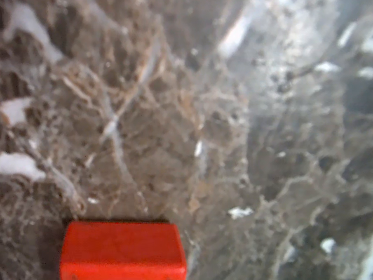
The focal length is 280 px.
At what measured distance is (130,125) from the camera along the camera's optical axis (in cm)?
6.3

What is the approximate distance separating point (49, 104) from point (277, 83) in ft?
0.16

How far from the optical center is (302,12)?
0.06 meters

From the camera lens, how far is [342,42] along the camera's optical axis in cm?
6.7

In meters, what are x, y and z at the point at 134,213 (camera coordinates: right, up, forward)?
(-0.014, -0.019, 0.073)

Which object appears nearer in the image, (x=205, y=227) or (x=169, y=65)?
(x=169, y=65)

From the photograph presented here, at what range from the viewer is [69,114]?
5.9cm

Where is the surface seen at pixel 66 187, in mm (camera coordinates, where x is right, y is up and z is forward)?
(-31, -11, 66)

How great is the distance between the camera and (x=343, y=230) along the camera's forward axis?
0.09m

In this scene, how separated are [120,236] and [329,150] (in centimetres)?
5.5

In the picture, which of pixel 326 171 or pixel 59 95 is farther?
pixel 326 171

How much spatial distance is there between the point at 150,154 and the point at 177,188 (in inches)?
0.48

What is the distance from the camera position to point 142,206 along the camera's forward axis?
73mm

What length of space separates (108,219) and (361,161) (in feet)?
0.21

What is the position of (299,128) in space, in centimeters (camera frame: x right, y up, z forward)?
(2.5, 0.2, 7.3)

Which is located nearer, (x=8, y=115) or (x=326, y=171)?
(x=8, y=115)

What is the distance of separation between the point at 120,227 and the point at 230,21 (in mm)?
51

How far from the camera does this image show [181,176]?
72 millimetres

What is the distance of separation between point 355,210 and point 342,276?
2.5cm

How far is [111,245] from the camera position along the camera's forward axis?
6.2 centimetres

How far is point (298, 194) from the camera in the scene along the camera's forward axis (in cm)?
8.2
